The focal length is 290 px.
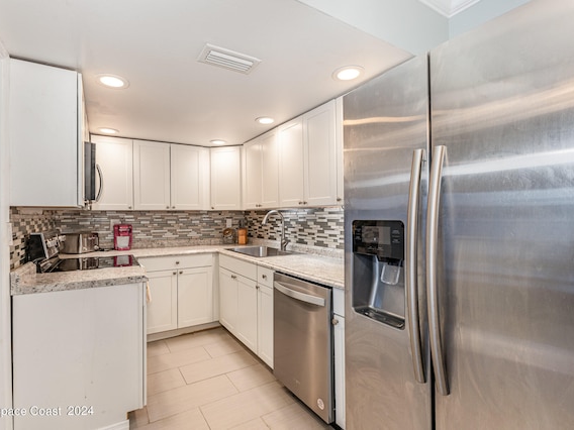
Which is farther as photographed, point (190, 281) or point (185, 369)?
point (190, 281)

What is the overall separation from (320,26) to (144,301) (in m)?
1.83

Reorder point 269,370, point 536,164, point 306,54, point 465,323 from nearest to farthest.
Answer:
point 536,164
point 465,323
point 306,54
point 269,370

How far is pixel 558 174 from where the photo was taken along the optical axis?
30.3 inches

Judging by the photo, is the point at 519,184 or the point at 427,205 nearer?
the point at 519,184

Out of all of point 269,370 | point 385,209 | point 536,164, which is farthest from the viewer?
point 269,370

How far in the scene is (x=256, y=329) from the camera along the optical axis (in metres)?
2.52

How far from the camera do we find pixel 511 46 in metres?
0.86

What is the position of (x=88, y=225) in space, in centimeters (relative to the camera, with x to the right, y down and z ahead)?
(-225, 12, 321)

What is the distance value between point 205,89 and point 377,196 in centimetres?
148

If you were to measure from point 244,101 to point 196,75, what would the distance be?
0.50m

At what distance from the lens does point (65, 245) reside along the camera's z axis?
2.91m

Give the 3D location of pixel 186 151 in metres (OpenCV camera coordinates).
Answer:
(-1.24, -0.78, 3.55)

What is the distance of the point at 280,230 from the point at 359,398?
223 centimetres

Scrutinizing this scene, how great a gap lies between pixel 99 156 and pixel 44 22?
6.49ft

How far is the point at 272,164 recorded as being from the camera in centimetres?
301

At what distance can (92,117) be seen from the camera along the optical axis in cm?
257

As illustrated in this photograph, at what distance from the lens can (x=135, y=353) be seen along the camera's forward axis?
1.76 m

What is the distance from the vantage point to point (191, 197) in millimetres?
3577

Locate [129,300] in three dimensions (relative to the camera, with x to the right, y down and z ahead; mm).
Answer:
(-960, 521, 1745)

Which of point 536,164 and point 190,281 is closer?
point 536,164

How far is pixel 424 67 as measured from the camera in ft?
3.55

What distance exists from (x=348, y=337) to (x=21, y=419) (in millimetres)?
1755
